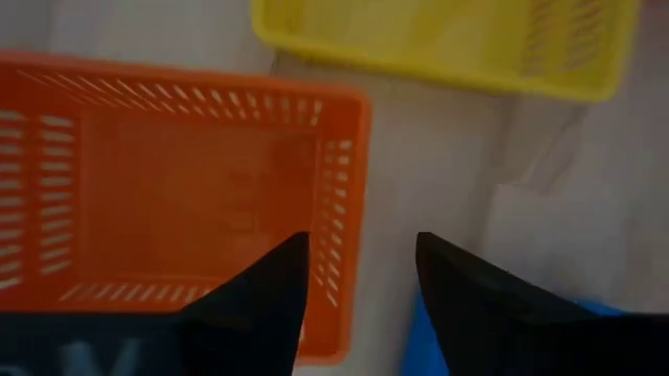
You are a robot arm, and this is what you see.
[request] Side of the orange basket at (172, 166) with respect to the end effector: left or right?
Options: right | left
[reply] left
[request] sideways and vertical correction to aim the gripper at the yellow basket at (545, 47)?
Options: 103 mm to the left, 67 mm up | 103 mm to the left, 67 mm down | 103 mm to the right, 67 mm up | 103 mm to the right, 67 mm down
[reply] 103 mm to the right, 67 mm up
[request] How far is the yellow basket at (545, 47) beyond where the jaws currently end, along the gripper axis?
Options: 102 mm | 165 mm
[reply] 102 mm
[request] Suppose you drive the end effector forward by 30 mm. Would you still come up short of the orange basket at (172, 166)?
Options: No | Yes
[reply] Yes
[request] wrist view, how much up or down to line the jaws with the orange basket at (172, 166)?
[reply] 6 mm up
